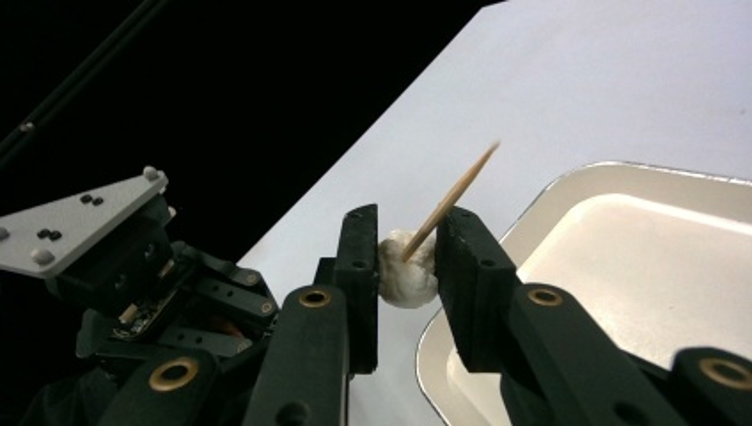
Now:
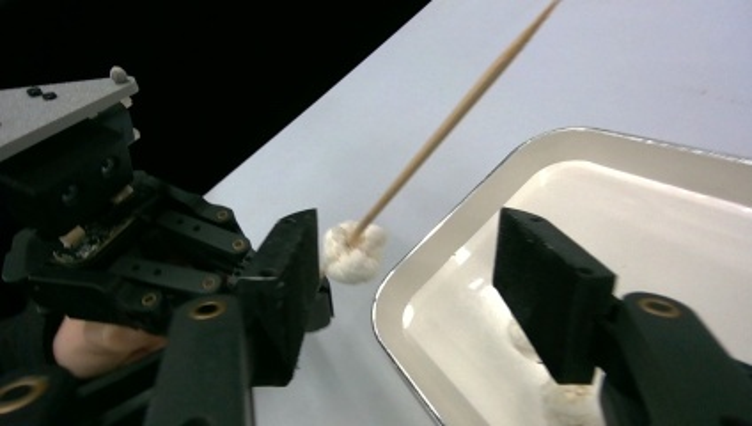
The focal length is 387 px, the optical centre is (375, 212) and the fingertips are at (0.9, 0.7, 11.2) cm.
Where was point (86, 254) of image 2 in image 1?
[139, 329]
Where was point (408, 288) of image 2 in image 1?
[450, 336]
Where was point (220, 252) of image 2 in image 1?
[251, 316]
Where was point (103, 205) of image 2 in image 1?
[151, 281]
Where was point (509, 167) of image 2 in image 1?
[541, 207]
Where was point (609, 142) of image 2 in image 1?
[643, 175]
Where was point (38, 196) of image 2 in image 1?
[95, 290]
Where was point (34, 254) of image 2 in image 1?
[99, 331]
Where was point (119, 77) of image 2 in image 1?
[151, 174]
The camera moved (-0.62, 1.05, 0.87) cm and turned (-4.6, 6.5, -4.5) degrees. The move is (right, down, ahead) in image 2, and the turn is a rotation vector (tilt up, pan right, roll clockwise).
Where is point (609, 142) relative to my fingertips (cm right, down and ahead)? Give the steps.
Match in image 1: (643, 175)
Lens distortion: small
With the camera's turn undone = (643, 175) rotated by (4.6, -6.5, 4.5) degrees = (588, 165)
Parallax in y = 165 - 142 = 23 px
Pixels from centre = 165 - 212 = -47 px
Depth = (focal length × move down - pixels from centre × move ahead) / parallax = (387 × 1.05 - (-47) × 0.87) / 23 = (406.35 - (-40.89)) / 23 = 447.24 / 23 = 19.4 cm
Right of the camera ≈ 11.9 cm
Down from the camera ≈ -3.5 cm
Offset = (right, down, depth) - fingertips = (11.9, -3.5, 19.4) - (0.9, 0.7, 11.2) = (11.0, -4.2, 8.2) cm
Is that point where the fingertips would close? no
